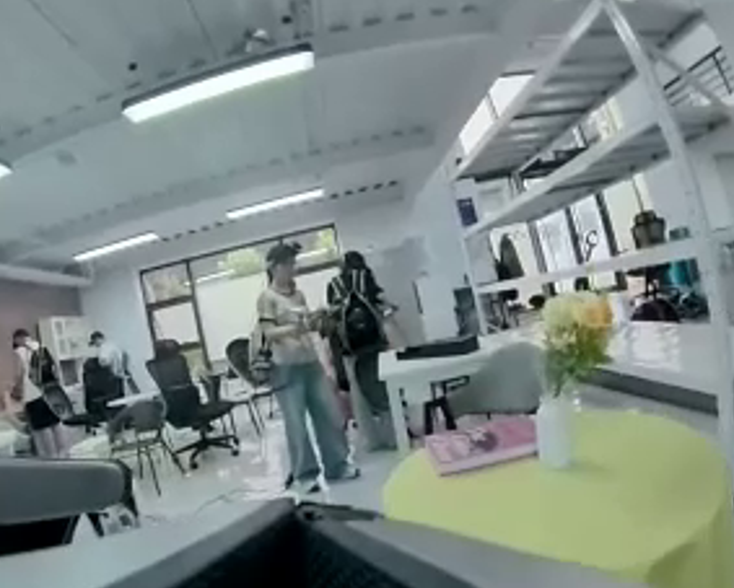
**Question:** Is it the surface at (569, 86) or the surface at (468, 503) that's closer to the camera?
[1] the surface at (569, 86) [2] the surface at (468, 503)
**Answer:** [2]

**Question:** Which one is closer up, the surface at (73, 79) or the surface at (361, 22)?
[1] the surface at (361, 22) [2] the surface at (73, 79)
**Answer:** [2]

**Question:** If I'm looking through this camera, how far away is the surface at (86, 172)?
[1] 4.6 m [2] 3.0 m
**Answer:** [2]

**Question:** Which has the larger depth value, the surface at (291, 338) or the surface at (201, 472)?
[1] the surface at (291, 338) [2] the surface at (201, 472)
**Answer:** [2]

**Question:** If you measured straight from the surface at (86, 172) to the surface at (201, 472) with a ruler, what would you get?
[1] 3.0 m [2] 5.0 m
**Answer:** [1]

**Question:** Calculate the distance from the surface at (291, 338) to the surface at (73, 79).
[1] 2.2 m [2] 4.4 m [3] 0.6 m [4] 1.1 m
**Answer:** [1]

